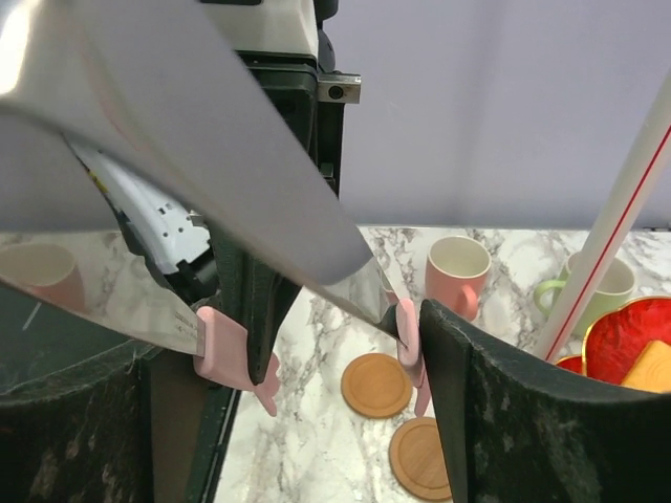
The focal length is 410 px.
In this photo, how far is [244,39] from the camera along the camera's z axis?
0.150 meters

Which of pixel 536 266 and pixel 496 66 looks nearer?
pixel 496 66

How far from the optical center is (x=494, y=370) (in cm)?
8.0

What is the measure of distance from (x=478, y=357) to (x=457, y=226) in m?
0.703

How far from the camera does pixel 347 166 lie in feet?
2.385

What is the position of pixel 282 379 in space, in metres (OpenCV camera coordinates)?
(-0.074, 0.164, 0.538)

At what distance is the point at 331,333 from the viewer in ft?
1.930

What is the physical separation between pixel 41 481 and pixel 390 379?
0.488m

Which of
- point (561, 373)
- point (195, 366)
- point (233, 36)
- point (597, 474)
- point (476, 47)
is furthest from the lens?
point (476, 47)

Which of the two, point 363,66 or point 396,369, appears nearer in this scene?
point 396,369

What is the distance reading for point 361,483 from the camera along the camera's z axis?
0.442m

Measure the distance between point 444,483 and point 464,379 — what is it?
0.410 meters

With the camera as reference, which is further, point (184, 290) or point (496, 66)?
point (496, 66)

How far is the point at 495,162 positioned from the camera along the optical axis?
70.1 cm

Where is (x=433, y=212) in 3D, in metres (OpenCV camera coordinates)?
(0.180, -0.081, 0.781)

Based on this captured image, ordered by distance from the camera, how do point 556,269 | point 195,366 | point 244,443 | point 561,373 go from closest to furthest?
point 561,373
point 195,366
point 244,443
point 556,269

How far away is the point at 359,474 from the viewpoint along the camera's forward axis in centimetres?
44.9

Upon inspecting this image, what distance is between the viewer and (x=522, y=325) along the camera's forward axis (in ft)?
1.913

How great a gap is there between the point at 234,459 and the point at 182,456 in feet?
1.315

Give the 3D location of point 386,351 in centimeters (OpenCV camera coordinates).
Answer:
(6.5, 13.2, 56.2)

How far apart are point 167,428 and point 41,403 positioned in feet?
0.143

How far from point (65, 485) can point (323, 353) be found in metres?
0.502

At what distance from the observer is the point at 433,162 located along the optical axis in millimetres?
711
